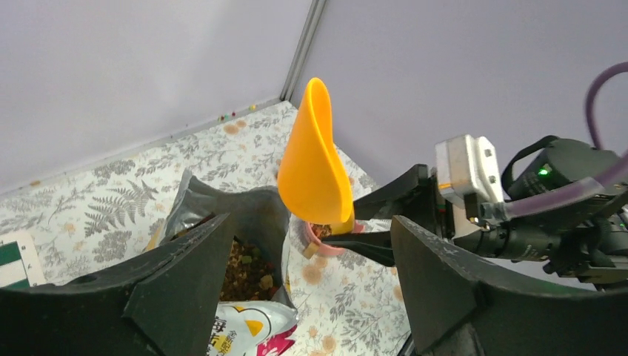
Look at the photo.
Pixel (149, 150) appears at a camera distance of 74.5 cm.
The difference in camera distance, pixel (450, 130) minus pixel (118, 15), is 27.0 cm.
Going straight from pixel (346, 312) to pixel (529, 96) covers 59.3 cm.
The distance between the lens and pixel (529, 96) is 65.8 cm.
